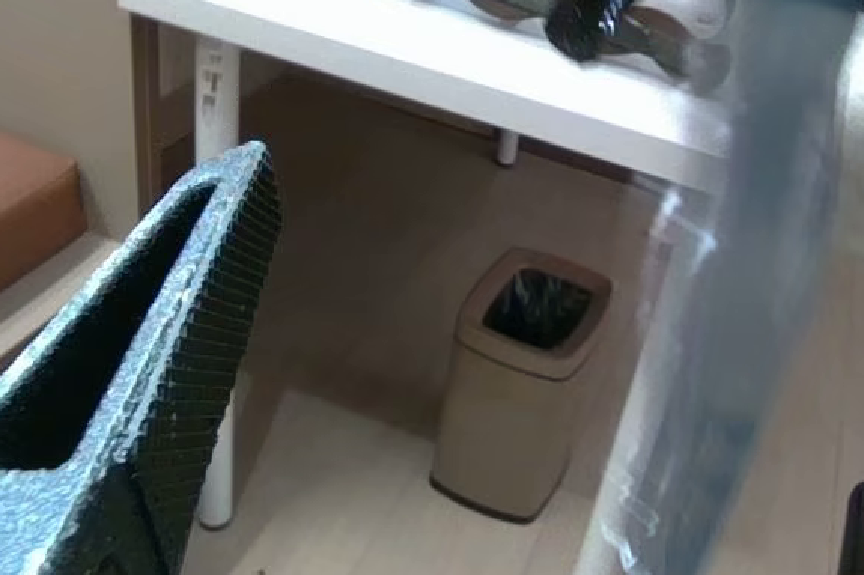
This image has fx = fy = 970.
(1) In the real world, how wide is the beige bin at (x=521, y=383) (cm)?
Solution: 17.2 centimetres
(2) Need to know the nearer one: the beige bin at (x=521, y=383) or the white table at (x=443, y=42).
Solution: the white table
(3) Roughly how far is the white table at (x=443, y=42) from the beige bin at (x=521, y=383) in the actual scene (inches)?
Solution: 20.0 inches
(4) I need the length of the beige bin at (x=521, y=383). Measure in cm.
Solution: 36.0 centimetres
